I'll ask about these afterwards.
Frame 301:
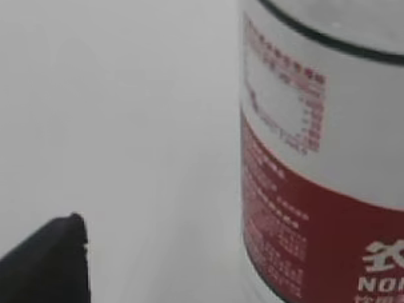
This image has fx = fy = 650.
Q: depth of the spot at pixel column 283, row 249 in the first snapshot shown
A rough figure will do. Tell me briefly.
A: 15 centimeters, roughly.
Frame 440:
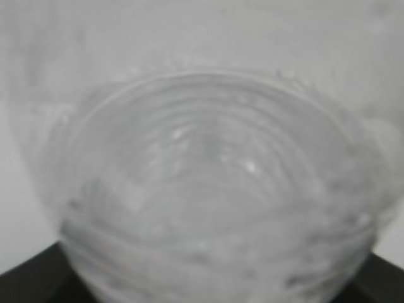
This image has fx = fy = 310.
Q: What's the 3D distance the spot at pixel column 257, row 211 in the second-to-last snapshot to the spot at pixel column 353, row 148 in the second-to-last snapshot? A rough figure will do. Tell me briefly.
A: Looks like 4 centimeters.
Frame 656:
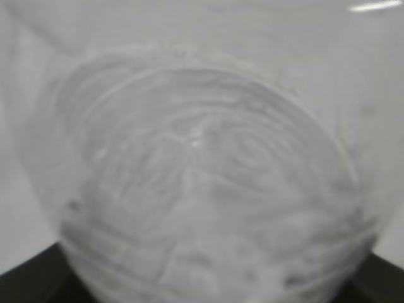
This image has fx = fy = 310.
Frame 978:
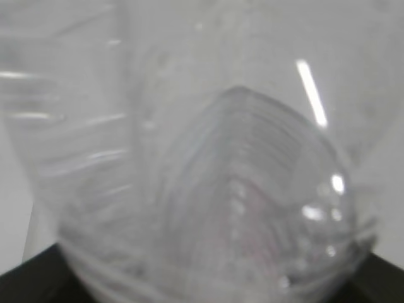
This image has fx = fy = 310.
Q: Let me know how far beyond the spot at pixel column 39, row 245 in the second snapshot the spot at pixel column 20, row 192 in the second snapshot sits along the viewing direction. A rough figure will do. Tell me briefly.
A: I'd say 5 centimeters.
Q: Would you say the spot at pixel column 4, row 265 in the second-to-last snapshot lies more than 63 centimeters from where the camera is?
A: nope
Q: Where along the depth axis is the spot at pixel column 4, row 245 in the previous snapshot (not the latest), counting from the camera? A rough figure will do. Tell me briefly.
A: Its depth is about 29 centimeters.
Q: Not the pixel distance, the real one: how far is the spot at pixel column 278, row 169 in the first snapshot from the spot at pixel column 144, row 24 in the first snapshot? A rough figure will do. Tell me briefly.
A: Approximately 18 centimeters.
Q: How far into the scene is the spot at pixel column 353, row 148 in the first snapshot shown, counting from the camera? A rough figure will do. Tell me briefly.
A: Approximately 11 centimeters.
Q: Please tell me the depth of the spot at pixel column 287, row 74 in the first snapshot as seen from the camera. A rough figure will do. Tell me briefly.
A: I'd say 11 centimeters.
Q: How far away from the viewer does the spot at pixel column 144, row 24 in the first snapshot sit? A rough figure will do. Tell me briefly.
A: About 29 centimeters from the camera.
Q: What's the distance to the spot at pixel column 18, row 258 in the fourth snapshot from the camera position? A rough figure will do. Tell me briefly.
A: 45 centimeters or so.
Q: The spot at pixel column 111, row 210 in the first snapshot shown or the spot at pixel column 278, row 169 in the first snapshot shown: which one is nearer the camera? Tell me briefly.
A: The spot at pixel column 278, row 169 in the first snapshot shown is closer.
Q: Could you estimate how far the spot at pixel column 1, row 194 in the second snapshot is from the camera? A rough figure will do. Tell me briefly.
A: 31 centimeters.
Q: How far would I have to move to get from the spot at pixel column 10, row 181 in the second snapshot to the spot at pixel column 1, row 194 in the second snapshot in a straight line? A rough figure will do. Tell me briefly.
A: roughly 2 centimeters
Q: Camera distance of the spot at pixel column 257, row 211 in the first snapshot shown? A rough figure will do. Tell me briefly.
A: It's 15 centimeters away.
